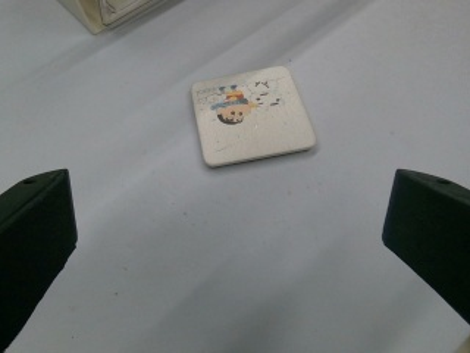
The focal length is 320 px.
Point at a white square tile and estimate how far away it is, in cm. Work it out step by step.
Location: (254, 125)
Edges: (199, 126), (302, 106)
Apparent size = sqrt((302 - 199)^2 + (126 - 106)^2) = 105 px
Actual size: about 5.8 cm
Depth = focal length * actual size / apparent size = 320 * 5.8 / 105 = 17.7 cm
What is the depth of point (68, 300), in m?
0.139
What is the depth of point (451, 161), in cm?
15.2
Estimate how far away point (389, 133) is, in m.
0.163
